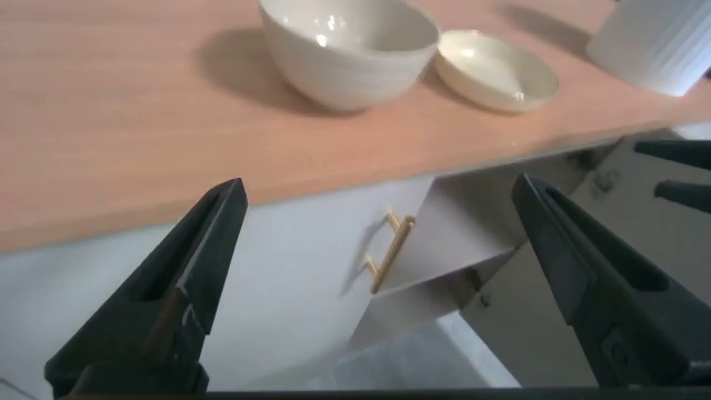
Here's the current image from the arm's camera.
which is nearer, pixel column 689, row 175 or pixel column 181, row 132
Pixel column 181, row 132 is closest.

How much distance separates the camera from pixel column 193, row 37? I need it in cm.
30.4 centimeters or so.

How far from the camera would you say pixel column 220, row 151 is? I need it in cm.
About 21.2 centimeters from the camera.

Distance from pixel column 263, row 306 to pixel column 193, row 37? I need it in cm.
Estimated: 26.0 centimeters.

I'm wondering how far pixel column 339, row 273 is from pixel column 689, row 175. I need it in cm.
I'd say 50.8 centimeters.

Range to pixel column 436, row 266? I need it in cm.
The depth is 67.9 centimeters.

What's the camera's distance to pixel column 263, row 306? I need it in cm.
About 37.2 centimeters from the camera.

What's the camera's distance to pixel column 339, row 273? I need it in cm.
The depth is 39.4 centimeters.

